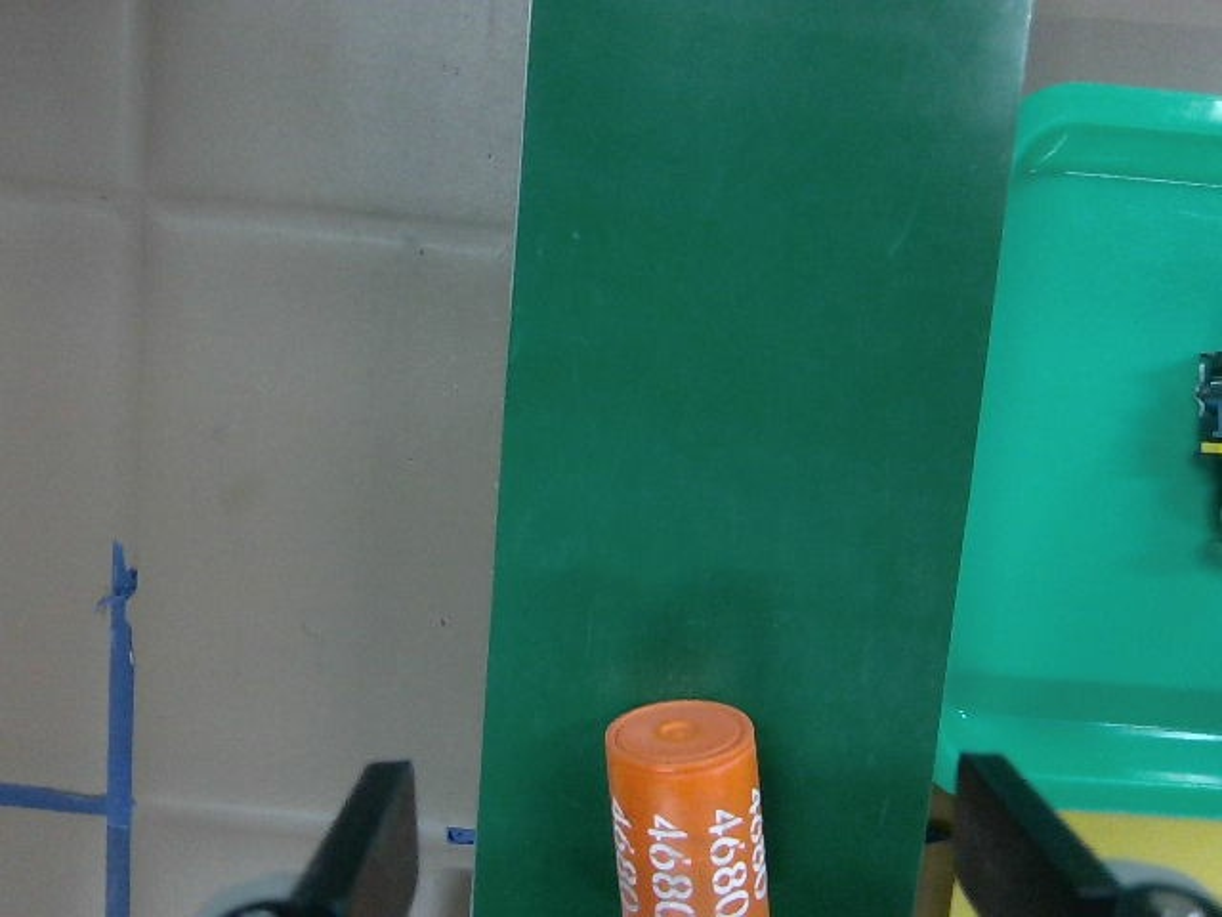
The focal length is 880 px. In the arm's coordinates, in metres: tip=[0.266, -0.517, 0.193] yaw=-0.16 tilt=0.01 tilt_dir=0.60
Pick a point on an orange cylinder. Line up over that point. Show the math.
Orange cylinder: pixel (680, 755)
Going straight down, the gripper lands at: (650, 610)
Offset right in the image: about 0.006 m
Offset up in the image: about -0.030 m
Image right, in the arm's axes = (cos(yaw), sin(yaw)) = (cos(-0.16), sin(-0.16)) = (0.987, -0.159)
Image up, in the arm's axes = (-sin(yaw), cos(yaw)) = (0.159, 0.987)
Move = offset right * image right + offset up * image up = 0.006 * (0.987, -0.159) + (-0.030) * (0.159, 0.987) = (0.001, -0.031) m
Target = tip + move = (0.266, -0.517) + (0.001, -0.031) = (0.267, -0.548) m
Distance to move = sqrt(0.001^2 + (-0.031)^2) = 0.031 m
Already lined up (within 0.02 m)? 0.031 >= 0.02, so no
